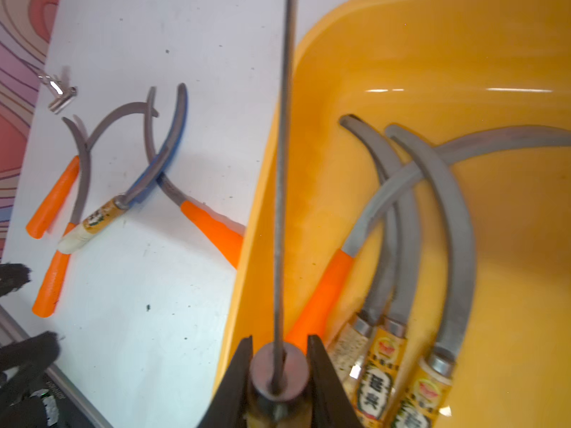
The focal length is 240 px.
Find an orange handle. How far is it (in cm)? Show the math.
Pixel: (45, 214)
Edge pixels: (31, 235), (79, 164)
Apparent size = √((79 − 31)² + (235 − 164)²) = 86 px
Real size ≈ 13.4 cm
Distance = focal length × real size ÷ apparent size = 240 × 13.4 ÷ 86 = 37.4 cm
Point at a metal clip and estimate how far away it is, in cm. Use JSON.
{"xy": [64, 94], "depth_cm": 40.2}
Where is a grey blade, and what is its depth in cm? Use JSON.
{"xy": [435, 168], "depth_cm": 17.7}
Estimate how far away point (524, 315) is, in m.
0.157
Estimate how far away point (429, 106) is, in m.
0.188
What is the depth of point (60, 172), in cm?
40.1
